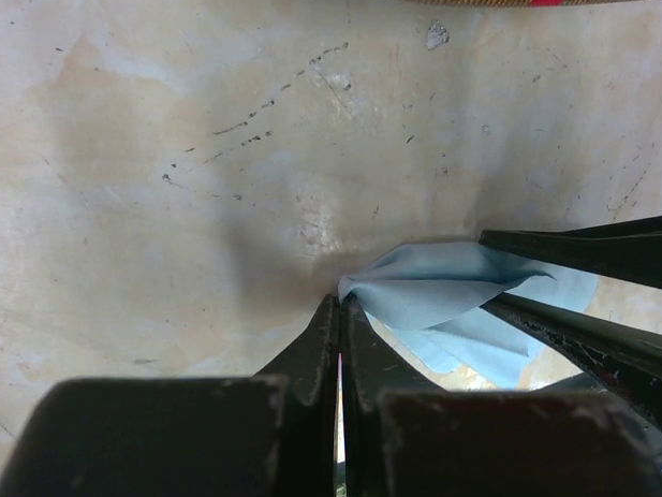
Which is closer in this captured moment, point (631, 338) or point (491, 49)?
point (631, 338)

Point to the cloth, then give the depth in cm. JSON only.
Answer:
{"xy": [453, 286], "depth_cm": 15.3}

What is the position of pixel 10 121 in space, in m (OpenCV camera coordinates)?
(-0.079, -0.031, 0.104)

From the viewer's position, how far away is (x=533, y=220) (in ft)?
0.584

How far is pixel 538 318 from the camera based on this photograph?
0.140 m

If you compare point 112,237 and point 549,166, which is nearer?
point 112,237

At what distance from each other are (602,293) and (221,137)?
0.201 m

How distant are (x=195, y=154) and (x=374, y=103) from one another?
0.059m

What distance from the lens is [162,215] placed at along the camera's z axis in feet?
0.403

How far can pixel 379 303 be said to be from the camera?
14.4 centimetres

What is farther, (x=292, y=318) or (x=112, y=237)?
(x=292, y=318)

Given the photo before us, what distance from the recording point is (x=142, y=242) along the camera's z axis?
123 mm

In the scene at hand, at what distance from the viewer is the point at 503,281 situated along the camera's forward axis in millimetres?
169

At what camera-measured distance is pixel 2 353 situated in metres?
0.118

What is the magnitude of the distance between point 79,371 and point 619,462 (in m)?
0.139

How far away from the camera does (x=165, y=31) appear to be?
11.0 cm

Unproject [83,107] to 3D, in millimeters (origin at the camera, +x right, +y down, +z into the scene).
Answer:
(-64, -36, 108)
